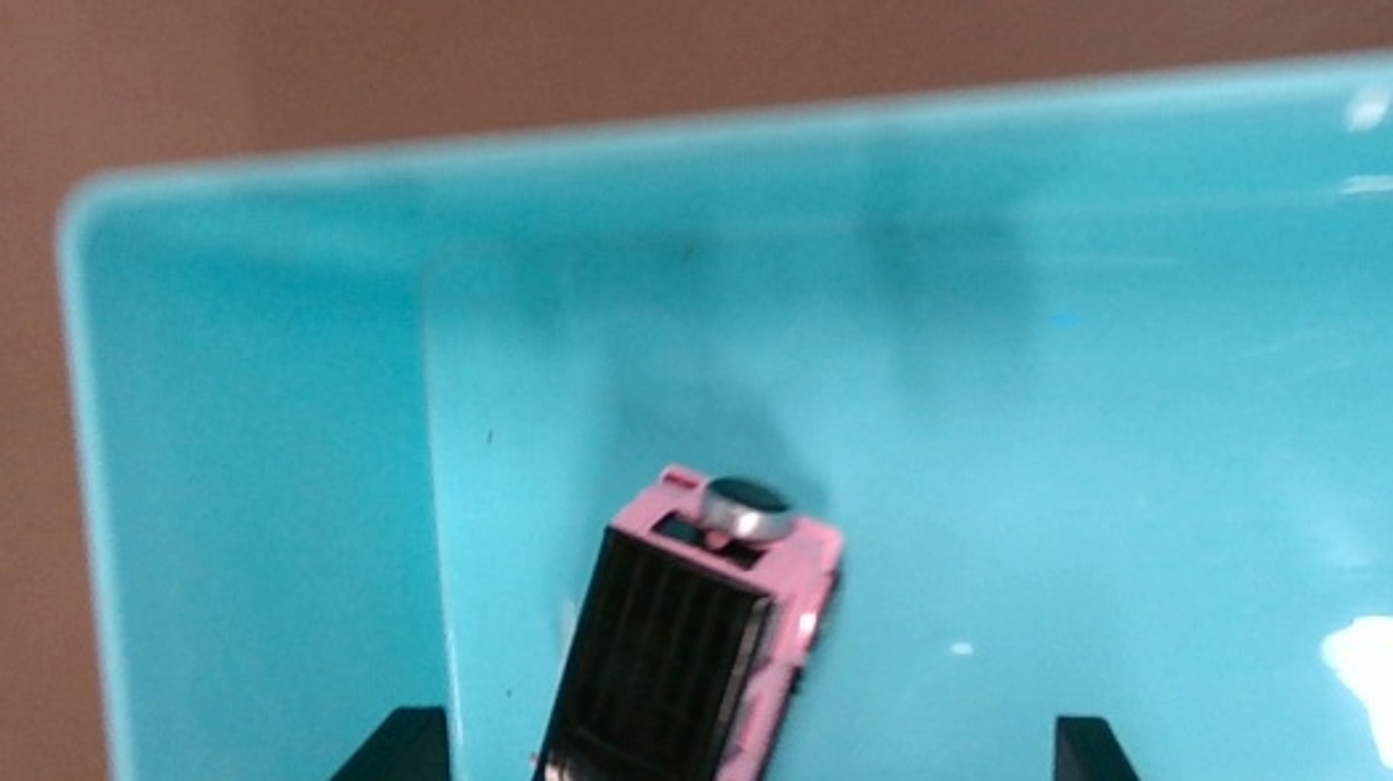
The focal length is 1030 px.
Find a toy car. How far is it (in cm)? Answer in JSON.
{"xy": [711, 583], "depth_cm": 21.6}
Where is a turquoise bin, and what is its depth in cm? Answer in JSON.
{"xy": [1221, 405], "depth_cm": 24.0}
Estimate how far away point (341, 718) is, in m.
0.25
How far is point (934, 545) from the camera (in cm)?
25.7
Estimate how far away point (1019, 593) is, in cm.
25.3
